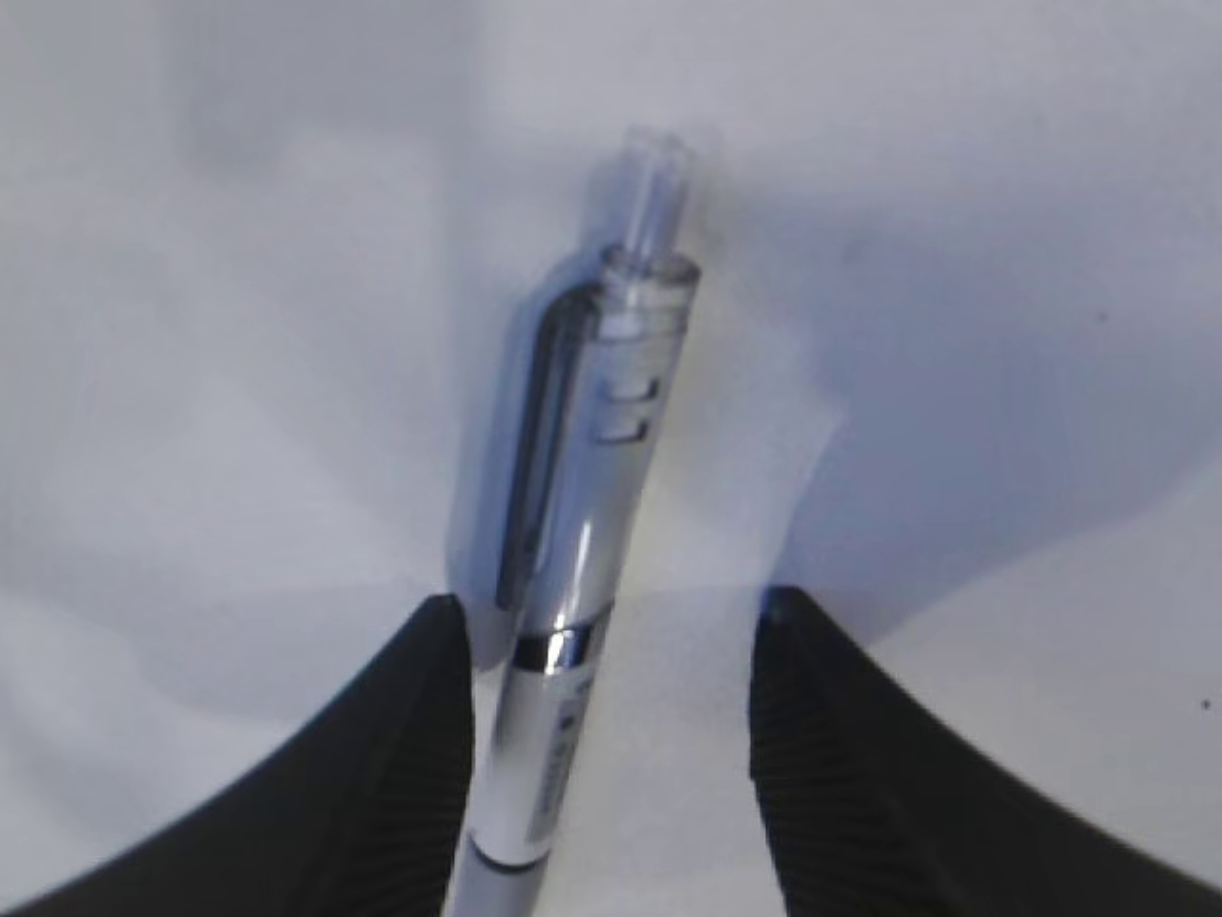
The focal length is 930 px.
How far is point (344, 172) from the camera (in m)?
0.103
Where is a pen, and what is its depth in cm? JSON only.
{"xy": [608, 342], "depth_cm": 9.9}
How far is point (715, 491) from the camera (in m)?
0.113
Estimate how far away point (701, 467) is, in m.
0.112
